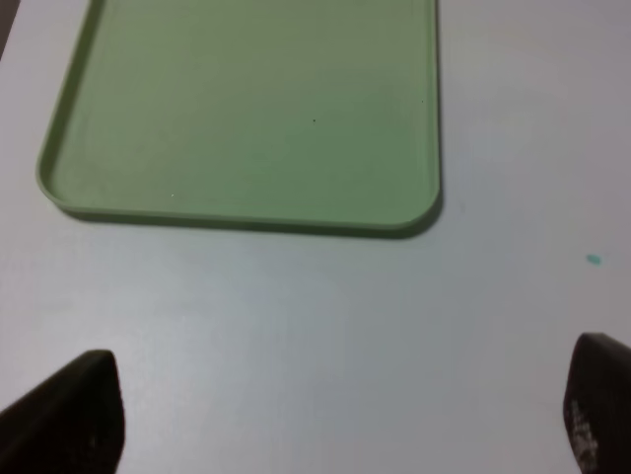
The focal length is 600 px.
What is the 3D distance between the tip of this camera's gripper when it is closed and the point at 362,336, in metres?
0.225

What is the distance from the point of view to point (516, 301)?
35.3 centimetres

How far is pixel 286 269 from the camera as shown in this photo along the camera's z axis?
36.7 centimetres

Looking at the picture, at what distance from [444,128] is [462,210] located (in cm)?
6.4

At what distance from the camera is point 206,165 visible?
15.64 inches

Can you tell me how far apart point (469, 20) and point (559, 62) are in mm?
73

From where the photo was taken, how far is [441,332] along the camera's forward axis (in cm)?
34.6

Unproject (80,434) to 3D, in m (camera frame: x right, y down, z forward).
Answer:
(-0.036, 0.029, 0.090)

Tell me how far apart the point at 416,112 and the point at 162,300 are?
0.210m

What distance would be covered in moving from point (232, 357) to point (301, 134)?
0.157 metres

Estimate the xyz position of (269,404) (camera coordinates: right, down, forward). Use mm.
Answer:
(-28, 90, 331)

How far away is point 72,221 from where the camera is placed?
15.11 inches

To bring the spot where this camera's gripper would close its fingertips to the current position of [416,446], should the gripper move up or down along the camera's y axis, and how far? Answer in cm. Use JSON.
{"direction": "down", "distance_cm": 7.9}

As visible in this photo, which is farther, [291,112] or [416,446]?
[291,112]

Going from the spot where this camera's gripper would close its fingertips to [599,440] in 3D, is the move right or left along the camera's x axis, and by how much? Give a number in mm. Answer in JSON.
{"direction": "right", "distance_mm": 39}

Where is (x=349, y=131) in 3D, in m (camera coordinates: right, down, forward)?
(0.020, -0.074, 0.407)

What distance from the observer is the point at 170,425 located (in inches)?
4.48

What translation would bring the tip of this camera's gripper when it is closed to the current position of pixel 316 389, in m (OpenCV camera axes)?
(-0.005, 0.053, 0.210)

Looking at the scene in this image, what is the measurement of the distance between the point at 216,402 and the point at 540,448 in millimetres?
251

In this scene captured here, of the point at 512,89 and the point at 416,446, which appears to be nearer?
the point at 416,446

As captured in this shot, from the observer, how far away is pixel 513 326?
1.136ft

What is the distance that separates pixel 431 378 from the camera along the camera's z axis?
334mm

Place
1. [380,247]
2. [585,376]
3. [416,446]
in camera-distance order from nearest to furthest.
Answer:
[585,376] → [416,446] → [380,247]

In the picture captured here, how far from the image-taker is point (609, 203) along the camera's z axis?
1.248 feet

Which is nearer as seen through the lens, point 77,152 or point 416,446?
point 416,446

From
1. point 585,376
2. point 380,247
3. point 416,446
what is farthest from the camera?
point 380,247

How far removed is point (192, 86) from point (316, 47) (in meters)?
0.095
